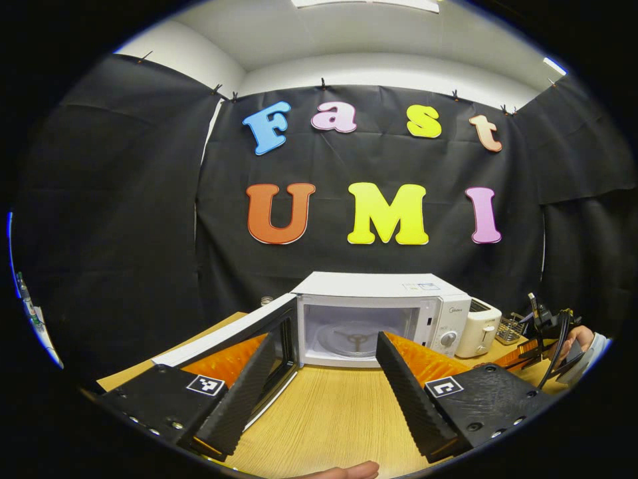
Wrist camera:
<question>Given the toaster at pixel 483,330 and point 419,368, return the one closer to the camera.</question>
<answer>Point 419,368.</answer>
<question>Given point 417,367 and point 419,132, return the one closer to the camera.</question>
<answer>Point 417,367.</answer>
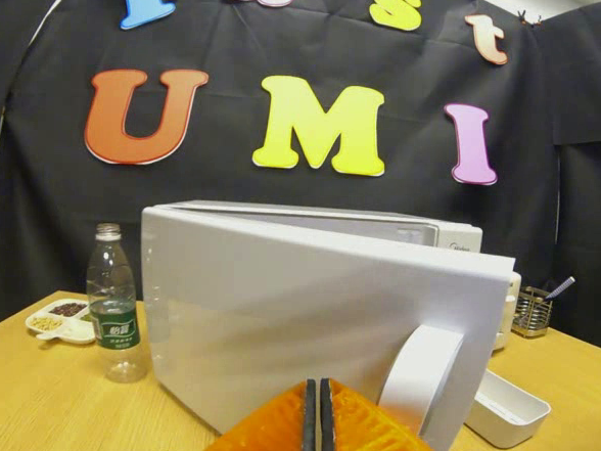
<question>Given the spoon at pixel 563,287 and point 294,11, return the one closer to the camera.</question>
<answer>The spoon at pixel 563,287.</answer>
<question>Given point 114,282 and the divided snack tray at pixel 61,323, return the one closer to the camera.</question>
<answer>Point 114,282.</answer>
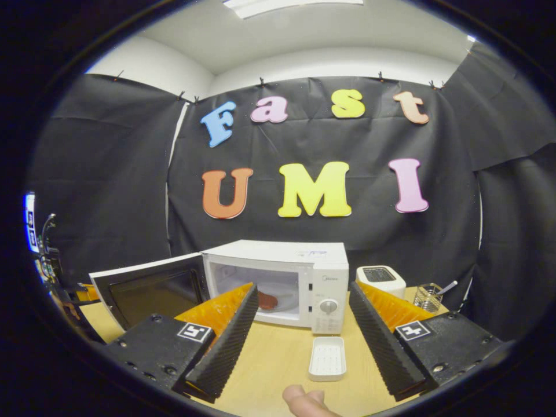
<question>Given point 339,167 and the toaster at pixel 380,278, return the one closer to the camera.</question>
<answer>The toaster at pixel 380,278.</answer>
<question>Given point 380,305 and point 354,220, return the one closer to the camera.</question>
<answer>Point 380,305.</answer>
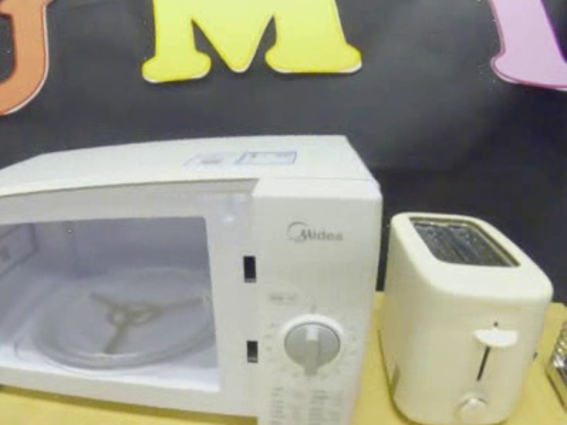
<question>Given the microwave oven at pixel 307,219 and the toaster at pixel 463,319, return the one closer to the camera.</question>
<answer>The microwave oven.</answer>
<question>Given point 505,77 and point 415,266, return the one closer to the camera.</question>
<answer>Point 415,266.</answer>
